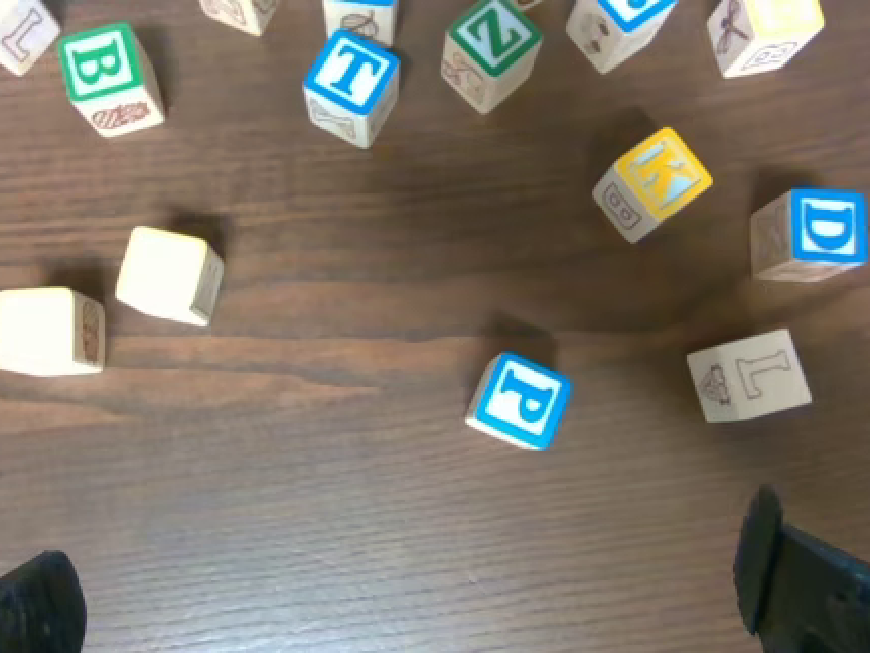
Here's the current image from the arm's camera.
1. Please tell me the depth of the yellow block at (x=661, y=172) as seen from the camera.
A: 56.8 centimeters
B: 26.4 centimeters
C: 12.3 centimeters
B
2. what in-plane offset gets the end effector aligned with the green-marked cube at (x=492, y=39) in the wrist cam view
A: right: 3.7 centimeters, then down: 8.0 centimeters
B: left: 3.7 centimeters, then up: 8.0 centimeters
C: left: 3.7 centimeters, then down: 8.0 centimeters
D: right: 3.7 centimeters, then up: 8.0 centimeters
D
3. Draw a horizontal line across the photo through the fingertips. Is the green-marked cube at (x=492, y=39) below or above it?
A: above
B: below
A
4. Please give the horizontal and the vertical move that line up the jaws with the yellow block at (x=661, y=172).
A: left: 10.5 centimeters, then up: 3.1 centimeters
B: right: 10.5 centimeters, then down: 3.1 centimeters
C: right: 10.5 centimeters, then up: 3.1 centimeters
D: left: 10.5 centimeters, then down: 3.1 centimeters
C
